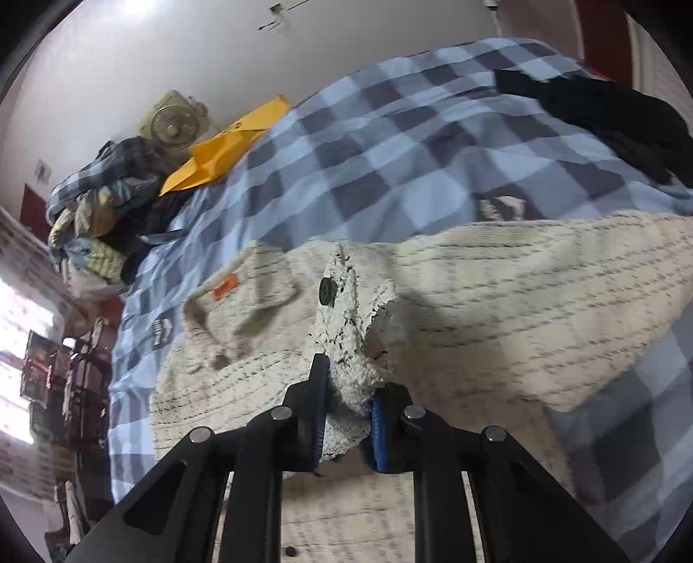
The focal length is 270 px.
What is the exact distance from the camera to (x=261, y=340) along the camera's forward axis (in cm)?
31.3

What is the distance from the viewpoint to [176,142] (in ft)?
3.897

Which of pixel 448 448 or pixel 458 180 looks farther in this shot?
pixel 458 180

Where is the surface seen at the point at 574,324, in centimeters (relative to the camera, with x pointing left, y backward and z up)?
(-19.4, -16.5, -2.5)

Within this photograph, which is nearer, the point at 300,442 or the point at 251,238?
the point at 300,442

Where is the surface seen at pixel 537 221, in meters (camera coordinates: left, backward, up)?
(-0.205, -0.226, 0.080)

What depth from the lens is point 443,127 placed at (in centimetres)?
34.4

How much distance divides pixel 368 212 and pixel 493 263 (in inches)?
7.01

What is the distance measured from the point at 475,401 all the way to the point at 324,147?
48.1cm

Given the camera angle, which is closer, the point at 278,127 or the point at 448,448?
the point at 448,448

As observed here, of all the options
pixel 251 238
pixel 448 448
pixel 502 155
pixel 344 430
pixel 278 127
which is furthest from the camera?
pixel 278 127

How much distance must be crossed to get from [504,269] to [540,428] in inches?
5.68

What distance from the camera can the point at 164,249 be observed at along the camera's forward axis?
1.992 ft

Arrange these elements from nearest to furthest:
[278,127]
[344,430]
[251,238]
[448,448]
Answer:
[448,448]
[344,430]
[251,238]
[278,127]

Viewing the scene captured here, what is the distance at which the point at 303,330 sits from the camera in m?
0.293

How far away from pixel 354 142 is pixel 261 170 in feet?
0.688

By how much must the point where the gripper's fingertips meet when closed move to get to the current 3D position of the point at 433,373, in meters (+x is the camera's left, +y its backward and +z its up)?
(-0.068, -0.069, -0.026)

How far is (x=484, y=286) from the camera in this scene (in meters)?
0.216

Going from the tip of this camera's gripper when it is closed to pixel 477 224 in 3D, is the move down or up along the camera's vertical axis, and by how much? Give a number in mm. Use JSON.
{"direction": "up", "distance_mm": 108}

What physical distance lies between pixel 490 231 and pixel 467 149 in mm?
162

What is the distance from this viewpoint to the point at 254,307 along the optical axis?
31.6cm

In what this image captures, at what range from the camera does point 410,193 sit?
0.322 meters

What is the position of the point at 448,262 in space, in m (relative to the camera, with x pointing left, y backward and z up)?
(-0.096, -0.239, 0.031)

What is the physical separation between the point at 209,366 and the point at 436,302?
1.006ft

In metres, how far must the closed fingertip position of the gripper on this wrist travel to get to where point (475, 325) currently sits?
0.132

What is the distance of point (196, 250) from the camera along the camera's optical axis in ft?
1.648

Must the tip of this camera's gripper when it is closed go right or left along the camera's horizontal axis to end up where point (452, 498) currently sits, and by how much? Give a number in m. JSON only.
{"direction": "right", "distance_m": 0.023}
